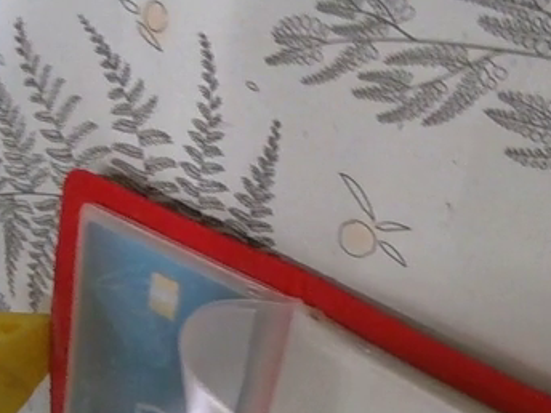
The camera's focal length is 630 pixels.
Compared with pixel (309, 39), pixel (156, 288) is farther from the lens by 0.9 inches.
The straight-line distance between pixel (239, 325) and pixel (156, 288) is 1.0 inches.
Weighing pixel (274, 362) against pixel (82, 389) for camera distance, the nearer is pixel (274, 362).
